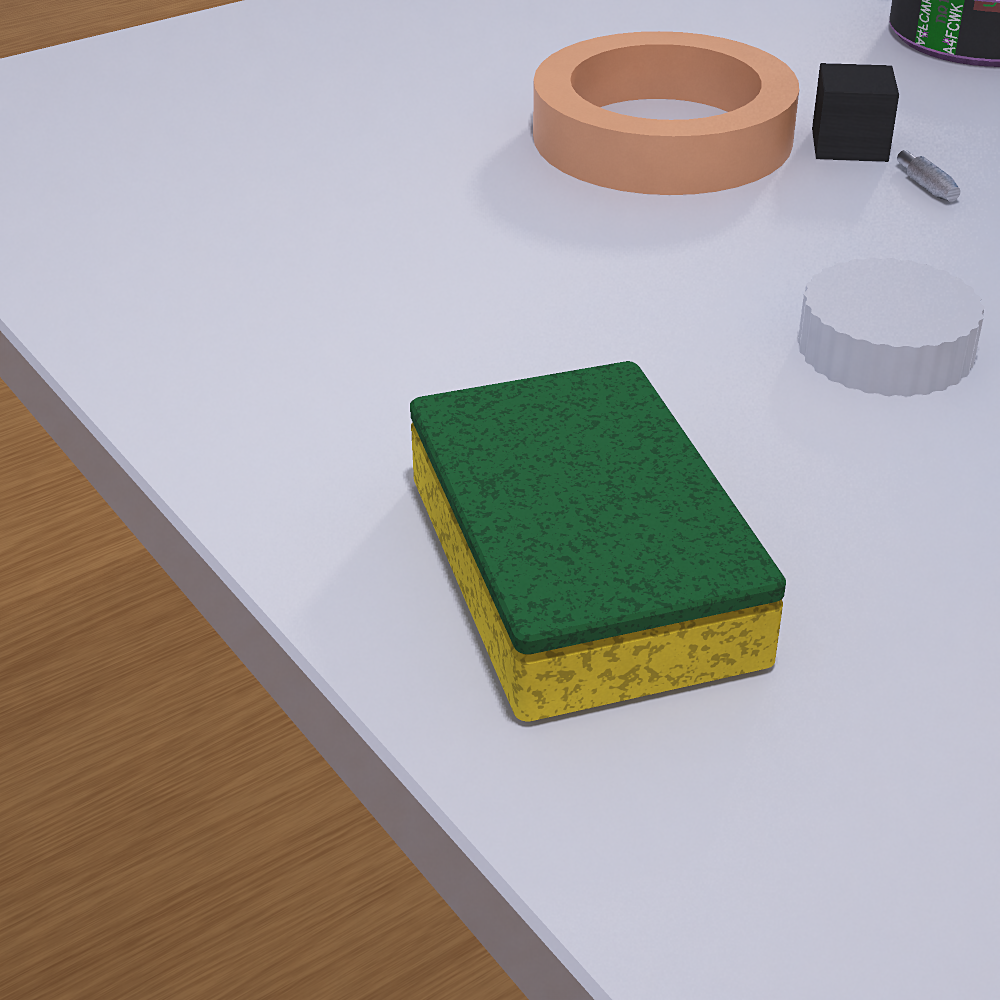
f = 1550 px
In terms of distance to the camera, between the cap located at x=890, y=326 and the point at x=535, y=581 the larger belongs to the cap located at x=890, y=326.
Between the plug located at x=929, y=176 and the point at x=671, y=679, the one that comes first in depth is the point at x=671, y=679.
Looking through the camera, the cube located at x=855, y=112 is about 601mm away.
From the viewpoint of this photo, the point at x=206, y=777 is 1358mm away.
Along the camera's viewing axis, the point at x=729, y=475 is 449mm out.
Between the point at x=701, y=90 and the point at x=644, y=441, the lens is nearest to the point at x=644, y=441.
